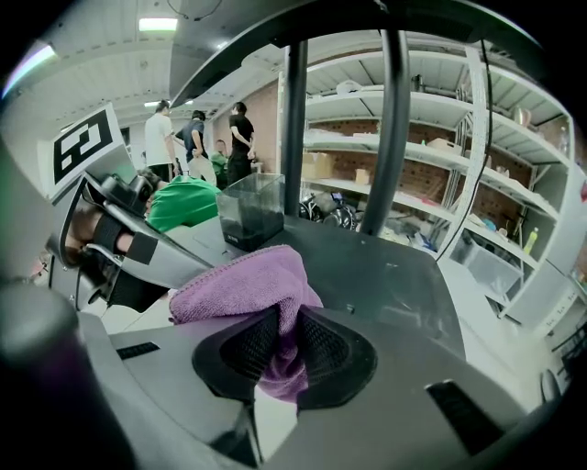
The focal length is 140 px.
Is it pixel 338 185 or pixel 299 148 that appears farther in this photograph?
pixel 338 185

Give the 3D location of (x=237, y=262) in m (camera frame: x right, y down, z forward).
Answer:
(-0.040, 0.020, 0.099)

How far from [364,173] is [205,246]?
56.78 inches

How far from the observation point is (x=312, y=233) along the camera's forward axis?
0.868 ft

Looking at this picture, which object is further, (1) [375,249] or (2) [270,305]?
(1) [375,249]

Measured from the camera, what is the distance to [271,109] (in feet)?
6.94

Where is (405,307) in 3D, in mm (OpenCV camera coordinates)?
(136, 83, 127)

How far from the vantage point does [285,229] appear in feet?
0.89

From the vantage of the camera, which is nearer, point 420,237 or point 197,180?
point 197,180

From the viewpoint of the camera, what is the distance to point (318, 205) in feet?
4.71

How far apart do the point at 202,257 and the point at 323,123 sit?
2.27 m

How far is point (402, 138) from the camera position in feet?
0.55

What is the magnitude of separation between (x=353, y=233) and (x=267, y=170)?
295.2 cm

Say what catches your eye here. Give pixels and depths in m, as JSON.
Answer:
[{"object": "cloth", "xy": [244, 280], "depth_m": 0.094}]

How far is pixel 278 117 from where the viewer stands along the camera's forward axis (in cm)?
138.4

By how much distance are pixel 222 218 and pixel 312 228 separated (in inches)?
6.71

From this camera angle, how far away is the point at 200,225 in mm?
282

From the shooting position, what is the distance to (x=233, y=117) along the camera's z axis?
146.3cm
